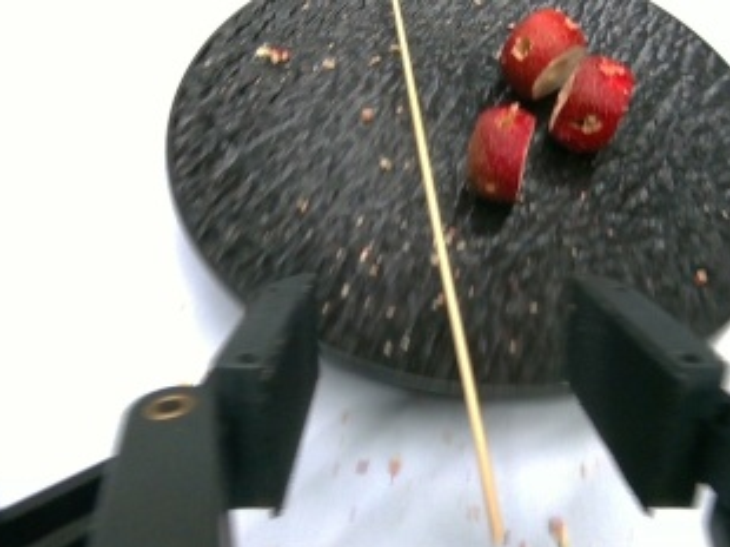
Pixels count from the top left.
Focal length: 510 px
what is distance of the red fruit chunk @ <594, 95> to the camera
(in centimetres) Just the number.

16.7

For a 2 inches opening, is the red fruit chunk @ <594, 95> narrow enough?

yes

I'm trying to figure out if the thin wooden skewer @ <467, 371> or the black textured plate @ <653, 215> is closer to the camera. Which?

thin wooden skewer

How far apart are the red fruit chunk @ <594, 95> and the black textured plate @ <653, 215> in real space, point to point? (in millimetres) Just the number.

44

